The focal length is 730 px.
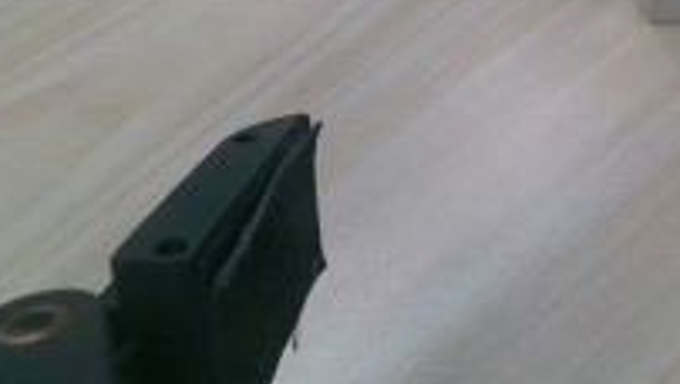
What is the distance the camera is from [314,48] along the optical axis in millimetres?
193

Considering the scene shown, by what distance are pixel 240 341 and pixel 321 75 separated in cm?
11.7

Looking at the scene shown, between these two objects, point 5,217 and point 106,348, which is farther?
point 5,217

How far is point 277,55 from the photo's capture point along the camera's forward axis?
0.194 m

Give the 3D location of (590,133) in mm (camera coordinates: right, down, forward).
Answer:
(61, -14, 171)

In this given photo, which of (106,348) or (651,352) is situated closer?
(106,348)

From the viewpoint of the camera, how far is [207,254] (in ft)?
0.247

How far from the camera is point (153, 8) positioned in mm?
207

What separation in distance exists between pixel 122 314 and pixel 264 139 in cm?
2.9

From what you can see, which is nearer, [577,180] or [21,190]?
[577,180]

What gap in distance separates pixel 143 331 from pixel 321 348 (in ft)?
0.295

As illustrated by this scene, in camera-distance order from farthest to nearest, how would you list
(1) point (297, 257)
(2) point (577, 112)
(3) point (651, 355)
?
(2) point (577, 112)
(3) point (651, 355)
(1) point (297, 257)

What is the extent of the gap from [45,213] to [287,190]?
0.112 metres

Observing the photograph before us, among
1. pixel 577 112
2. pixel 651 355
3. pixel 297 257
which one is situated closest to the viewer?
pixel 297 257

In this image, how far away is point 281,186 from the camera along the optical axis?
0.090 metres

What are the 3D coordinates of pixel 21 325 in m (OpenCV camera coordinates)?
(-0.029, 0.012, 0.076)

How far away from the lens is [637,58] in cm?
17.7

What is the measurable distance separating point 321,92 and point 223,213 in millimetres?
111

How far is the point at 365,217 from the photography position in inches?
6.79

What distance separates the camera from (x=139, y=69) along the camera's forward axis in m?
0.199

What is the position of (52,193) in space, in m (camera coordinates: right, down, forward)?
(-0.066, 0.000, 0.188)

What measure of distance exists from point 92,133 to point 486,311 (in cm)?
10.6

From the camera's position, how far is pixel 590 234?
16.1 centimetres
